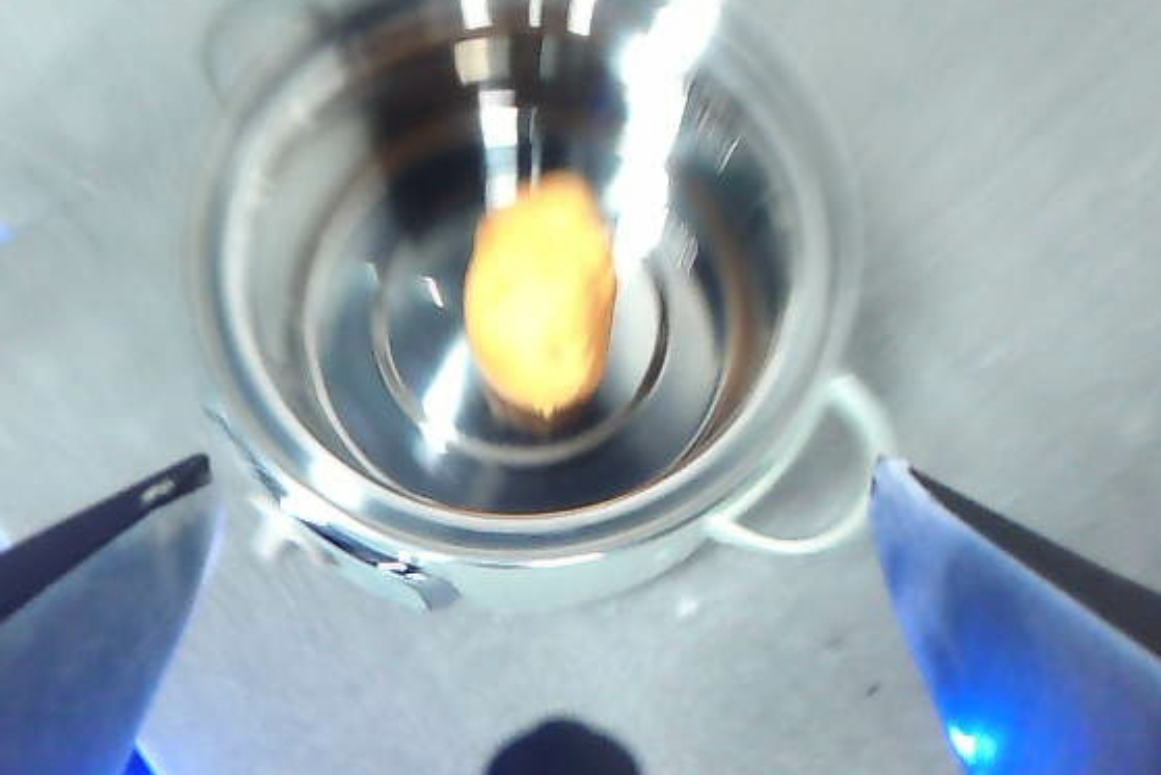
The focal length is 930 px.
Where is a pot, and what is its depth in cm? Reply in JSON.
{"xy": [395, 109], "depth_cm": 39.1}
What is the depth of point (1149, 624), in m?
0.087
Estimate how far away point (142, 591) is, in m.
0.105
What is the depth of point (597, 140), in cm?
40.5
